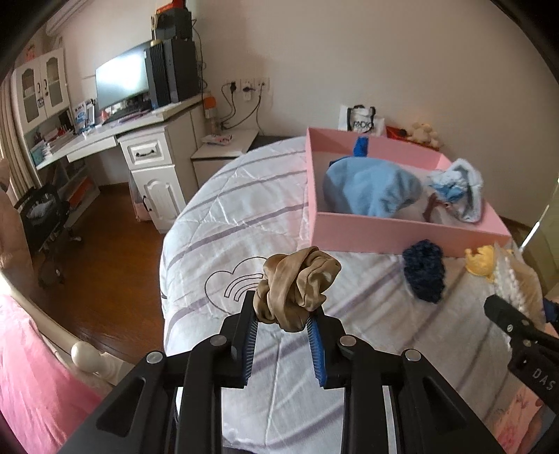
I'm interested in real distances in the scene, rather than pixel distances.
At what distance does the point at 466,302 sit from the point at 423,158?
0.368 m

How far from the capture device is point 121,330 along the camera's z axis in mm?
1068

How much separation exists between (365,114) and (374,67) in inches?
17.22

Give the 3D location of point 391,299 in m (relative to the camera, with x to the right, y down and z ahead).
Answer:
(0.121, 0.061, 0.222)

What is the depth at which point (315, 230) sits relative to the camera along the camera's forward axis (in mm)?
243

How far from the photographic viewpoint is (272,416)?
0.498 feet

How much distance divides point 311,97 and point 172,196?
127.1 centimetres

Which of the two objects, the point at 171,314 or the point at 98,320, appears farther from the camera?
the point at 98,320

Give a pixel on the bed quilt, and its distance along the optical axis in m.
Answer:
(223, 216), 0.293 m

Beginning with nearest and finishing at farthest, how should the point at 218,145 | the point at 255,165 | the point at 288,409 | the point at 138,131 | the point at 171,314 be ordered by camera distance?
the point at 288,409 < the point at 171,314 < the point at 255,165 < the point at 138,131 < the point at 218,145

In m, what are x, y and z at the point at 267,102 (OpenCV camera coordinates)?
(-0.114, -1.119, 1.510)

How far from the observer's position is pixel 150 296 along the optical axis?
1262 millimetres

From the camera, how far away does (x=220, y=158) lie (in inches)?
54.13

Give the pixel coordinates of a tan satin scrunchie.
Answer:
[297,287]

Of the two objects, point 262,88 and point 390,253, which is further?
point 262,88

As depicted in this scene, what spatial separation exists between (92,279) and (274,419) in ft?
6.187

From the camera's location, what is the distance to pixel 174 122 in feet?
3.756

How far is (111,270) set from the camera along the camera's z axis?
135.8cm

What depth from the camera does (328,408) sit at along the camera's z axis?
15.5 centimetres
